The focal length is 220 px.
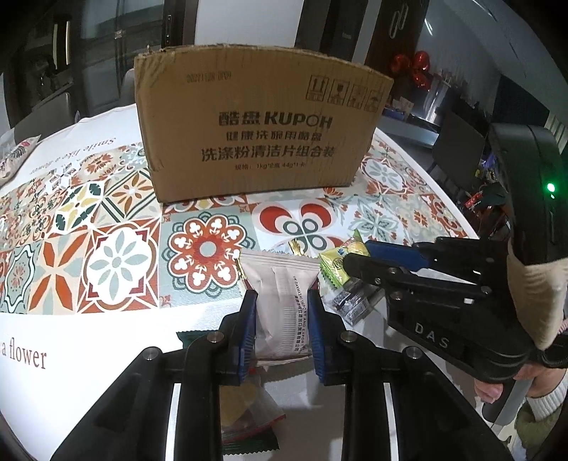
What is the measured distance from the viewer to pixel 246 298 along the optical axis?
0.11 m

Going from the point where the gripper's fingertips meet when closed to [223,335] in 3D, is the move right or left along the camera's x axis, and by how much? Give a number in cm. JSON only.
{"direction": "left", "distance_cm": 2.3}

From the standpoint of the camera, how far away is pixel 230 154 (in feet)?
0.60

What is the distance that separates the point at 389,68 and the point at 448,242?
275.0 centimetres

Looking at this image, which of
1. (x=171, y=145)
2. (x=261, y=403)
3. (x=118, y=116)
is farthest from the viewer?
(x=118, y=116)

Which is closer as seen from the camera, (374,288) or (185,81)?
(185,81)

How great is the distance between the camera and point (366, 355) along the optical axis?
0.220 ft

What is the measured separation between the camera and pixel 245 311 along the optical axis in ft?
0.32

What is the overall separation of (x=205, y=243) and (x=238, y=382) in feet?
0.47

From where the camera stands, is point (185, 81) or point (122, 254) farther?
point (122, 254)

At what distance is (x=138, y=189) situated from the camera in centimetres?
21.7

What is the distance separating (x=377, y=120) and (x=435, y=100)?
3498 mm

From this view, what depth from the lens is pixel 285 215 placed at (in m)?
0.22

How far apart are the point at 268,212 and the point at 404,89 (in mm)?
2866

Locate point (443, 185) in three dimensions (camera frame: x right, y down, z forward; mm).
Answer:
(1524, -526, 1596)

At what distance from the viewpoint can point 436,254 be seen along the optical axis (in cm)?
13.7

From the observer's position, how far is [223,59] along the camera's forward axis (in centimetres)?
11.0

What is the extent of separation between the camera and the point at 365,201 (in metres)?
0.26

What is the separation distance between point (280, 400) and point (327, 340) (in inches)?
3.25

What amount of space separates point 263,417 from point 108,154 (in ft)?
1.35

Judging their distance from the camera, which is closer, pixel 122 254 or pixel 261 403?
pixel 261 403

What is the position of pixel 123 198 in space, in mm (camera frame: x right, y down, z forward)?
(-189, -51, 207)

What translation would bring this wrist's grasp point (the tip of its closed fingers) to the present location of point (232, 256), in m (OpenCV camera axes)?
(-0.042, -0.021, 0.053)

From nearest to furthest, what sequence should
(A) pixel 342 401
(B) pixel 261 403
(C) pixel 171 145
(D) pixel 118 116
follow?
1. (B) pixel 261 403
2. (A) pixel 342 401
3. (C) pixel 171 145
4. (D) pixel 118 116

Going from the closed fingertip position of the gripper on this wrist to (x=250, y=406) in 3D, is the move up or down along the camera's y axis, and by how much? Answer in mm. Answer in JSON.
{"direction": "down", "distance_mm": 62}

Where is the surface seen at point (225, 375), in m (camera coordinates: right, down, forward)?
(-0.019, 0.047, 0.064)

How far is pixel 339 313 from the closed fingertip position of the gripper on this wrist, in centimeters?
5.4
